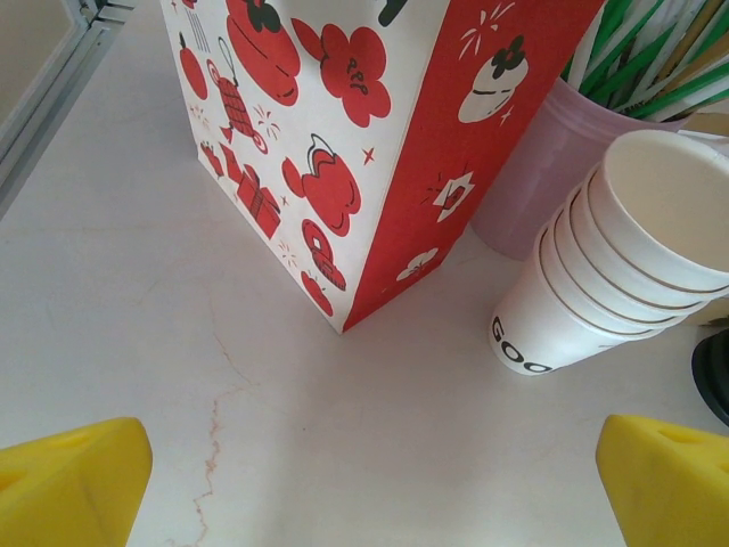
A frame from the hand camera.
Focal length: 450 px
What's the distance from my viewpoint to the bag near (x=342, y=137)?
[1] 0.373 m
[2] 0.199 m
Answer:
[2] 0.199 m
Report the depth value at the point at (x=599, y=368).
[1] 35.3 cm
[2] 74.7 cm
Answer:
[1] 35.3 cm
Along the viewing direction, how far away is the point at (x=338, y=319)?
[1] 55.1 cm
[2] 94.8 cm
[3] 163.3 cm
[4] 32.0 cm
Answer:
[4] 32.0 cm
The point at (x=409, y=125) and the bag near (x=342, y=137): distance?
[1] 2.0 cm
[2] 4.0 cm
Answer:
[2] 4.0 cm
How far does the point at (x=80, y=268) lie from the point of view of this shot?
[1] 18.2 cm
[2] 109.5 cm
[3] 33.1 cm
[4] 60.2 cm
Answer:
[3] 33.1 cm
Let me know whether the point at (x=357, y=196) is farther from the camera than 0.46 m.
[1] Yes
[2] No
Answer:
[2] No
